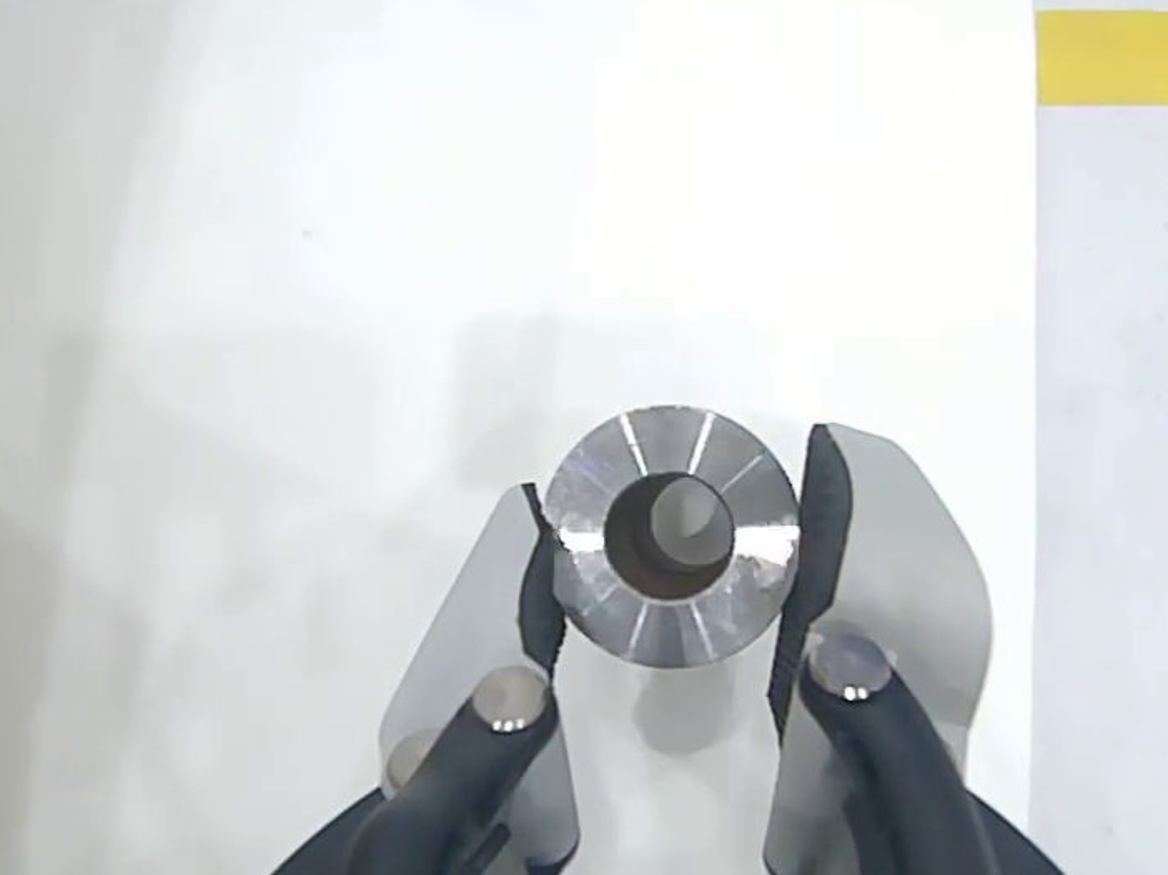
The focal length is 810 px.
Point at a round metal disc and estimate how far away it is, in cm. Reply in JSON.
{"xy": [671, 514], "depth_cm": 11.2}
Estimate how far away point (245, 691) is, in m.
0.18
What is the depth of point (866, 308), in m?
0.17
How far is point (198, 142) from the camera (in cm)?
17.9
